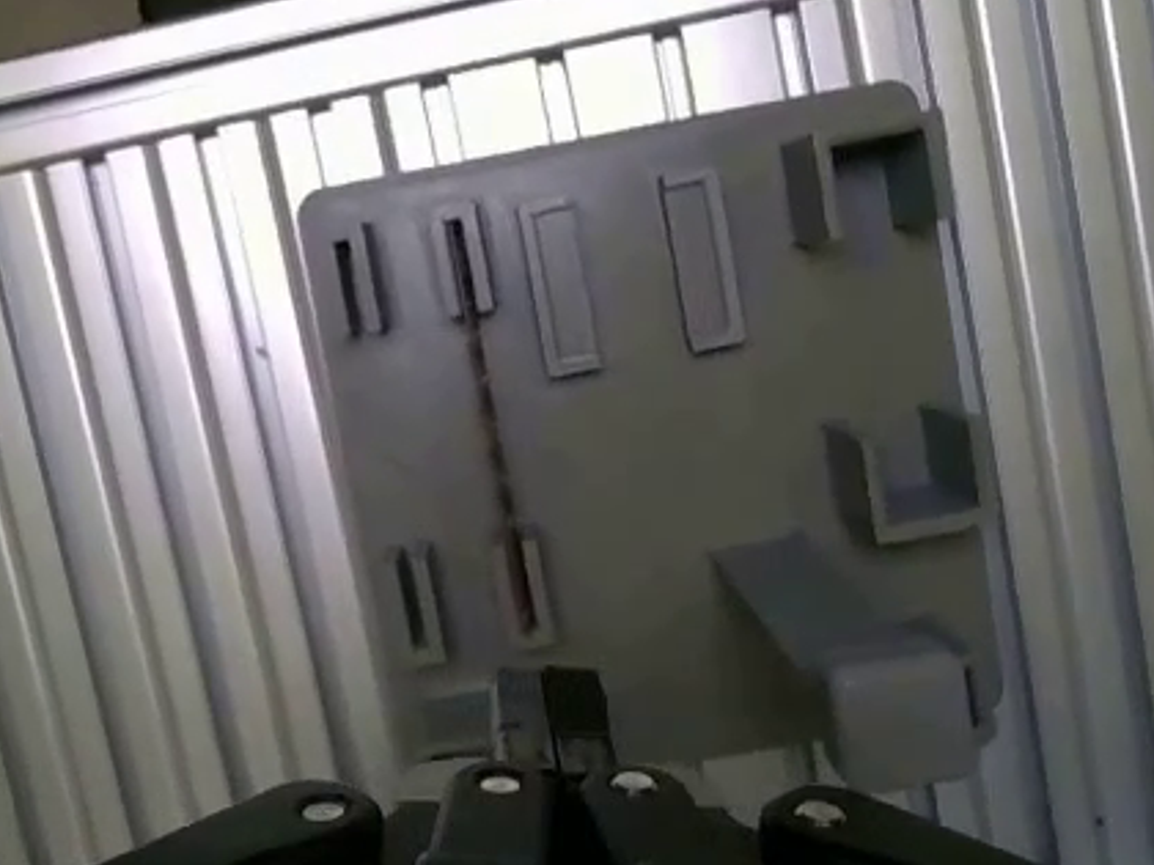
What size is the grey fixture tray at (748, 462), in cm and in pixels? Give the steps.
Actual size ≈ 20.0 cm
Opposite edges: (355, 522), (974, 422)
Size in pixels = √((974 − 355)² + (522 − 422)²) = 627 px
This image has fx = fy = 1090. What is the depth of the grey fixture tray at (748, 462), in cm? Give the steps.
Distance from the camera = focal length × actual size / size in pixels = 1090 × 20.0 / 627 = 34.8 cm
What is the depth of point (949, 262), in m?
0.370
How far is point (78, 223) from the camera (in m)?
0.372
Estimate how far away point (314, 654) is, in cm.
38.5
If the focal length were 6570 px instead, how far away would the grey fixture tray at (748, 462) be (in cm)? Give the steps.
Distance from the camera = focal length × actual size / size in pixels = 6570 × 20.0 / 627 = 209.6 cm
